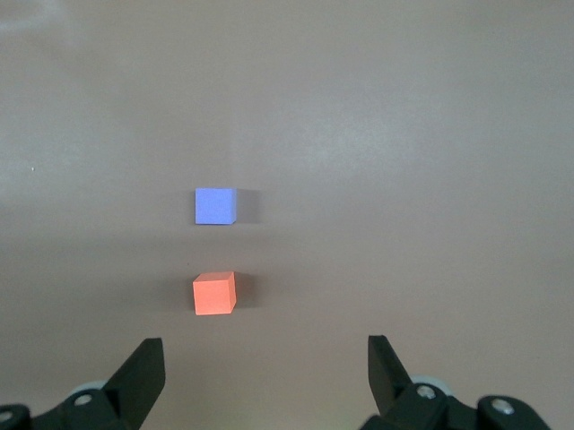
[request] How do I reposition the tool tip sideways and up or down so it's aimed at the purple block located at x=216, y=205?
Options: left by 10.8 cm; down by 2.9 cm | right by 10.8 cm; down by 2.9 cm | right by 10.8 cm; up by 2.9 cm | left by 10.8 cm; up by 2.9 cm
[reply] left by 10.8 cm; up by 2.9 cm
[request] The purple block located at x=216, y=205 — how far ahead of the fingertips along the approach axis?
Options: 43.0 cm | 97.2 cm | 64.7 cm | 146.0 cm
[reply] 43.0 cm
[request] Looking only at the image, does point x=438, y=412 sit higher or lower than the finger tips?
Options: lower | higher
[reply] lower
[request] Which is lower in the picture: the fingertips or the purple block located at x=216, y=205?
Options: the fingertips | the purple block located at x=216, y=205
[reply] the fingertips
